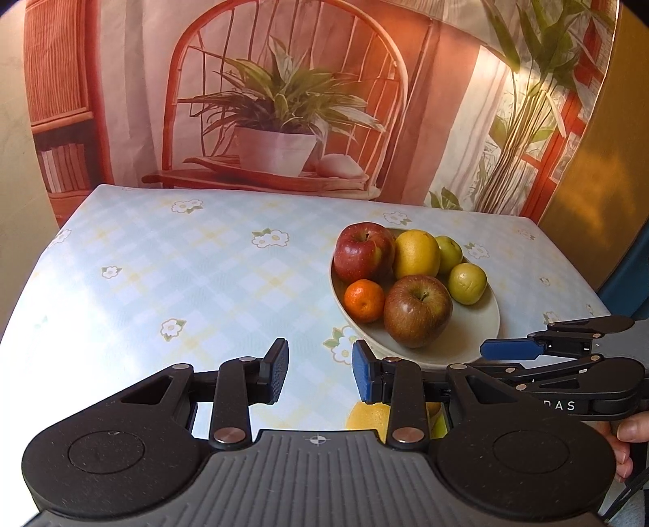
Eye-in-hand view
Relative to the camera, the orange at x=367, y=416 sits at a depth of 178 millimeters.
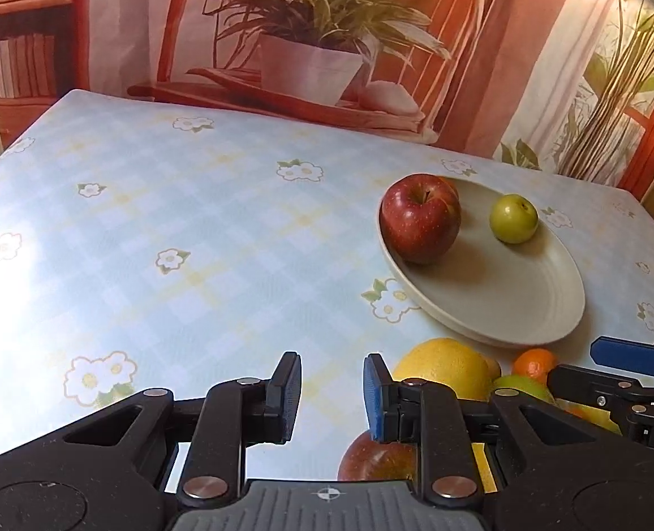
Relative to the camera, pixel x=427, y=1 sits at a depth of 463 millimeters.
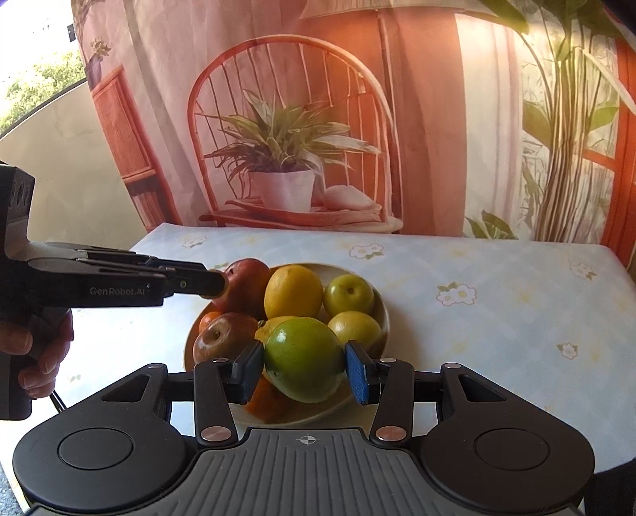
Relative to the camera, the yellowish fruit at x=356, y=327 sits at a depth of 228 millimeters.
